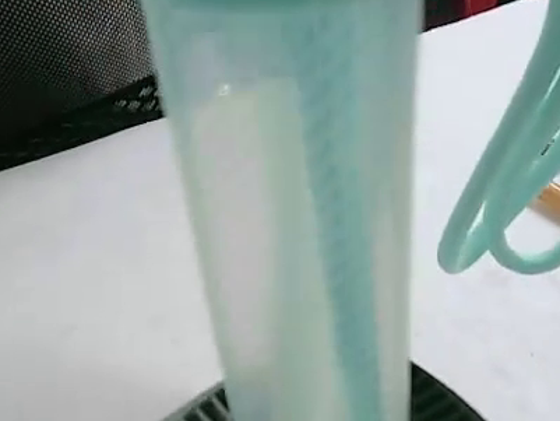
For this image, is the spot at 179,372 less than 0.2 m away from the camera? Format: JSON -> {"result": false}
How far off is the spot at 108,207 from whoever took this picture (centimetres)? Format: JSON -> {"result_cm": 39.2}
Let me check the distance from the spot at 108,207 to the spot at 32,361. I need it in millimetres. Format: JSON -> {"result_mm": 117}
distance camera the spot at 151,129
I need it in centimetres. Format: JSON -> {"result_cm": 45.7}
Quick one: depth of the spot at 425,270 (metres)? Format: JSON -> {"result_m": 0.323}
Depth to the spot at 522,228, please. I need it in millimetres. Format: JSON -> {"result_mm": 342}
